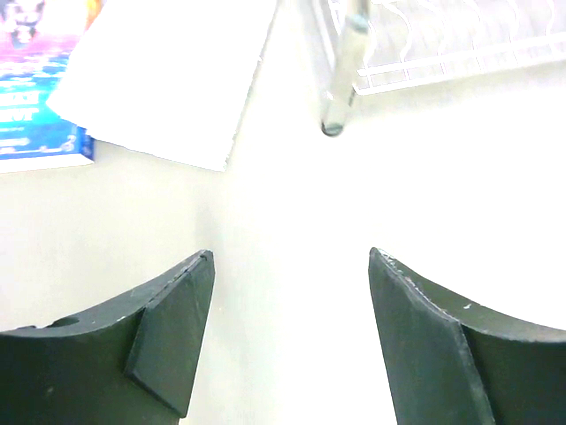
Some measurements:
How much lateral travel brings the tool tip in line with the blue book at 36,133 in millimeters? Left: 262 mm
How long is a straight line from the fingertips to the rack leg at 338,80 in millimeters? About 194 mm
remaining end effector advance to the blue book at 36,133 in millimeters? About 206 mm
